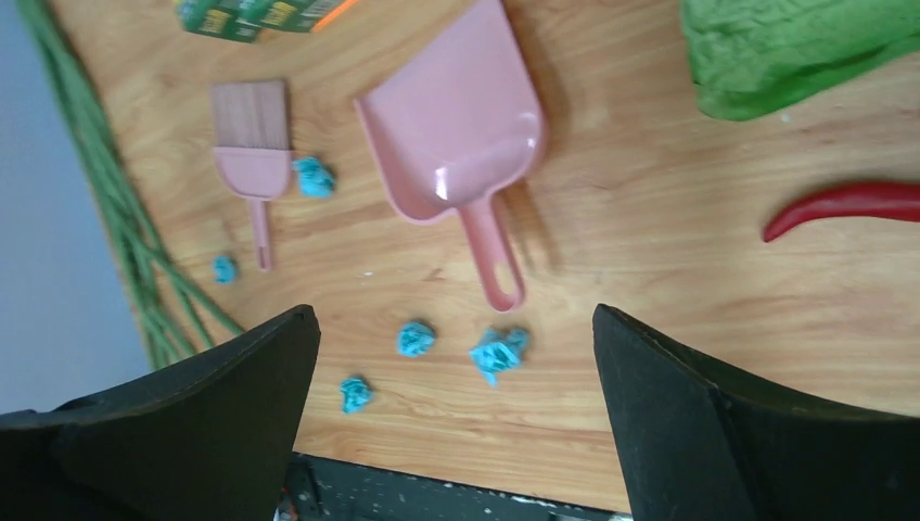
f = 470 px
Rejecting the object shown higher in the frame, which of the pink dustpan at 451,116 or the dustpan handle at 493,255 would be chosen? the dustpan handle
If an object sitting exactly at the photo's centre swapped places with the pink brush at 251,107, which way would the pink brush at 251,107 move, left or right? right
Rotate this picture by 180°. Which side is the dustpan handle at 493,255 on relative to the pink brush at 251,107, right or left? left
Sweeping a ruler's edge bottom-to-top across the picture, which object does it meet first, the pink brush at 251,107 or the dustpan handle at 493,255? the dustpan handle
